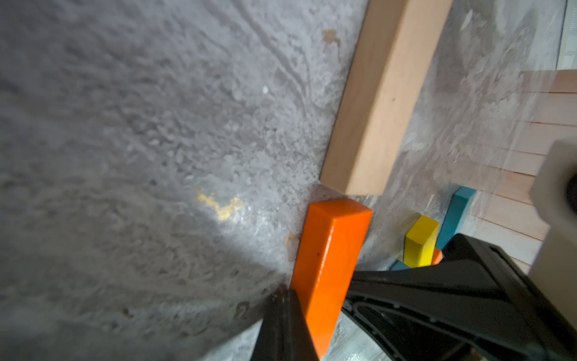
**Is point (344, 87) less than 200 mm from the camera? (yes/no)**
yes

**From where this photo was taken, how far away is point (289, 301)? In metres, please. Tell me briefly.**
In camera coordinates, point (289, 301) has a depth of 0.082 m.

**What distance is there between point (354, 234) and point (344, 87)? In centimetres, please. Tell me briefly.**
The 3D distance between point (354, 234) and point (344, 87) comes to 5.6 cm.

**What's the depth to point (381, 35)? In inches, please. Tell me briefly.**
Point (381, 35) is at a depth of 2.6 in.

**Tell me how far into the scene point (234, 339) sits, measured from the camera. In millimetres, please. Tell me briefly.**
The camera sees point (234, 339) at a depth of 87 mm.

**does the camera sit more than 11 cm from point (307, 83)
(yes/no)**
no

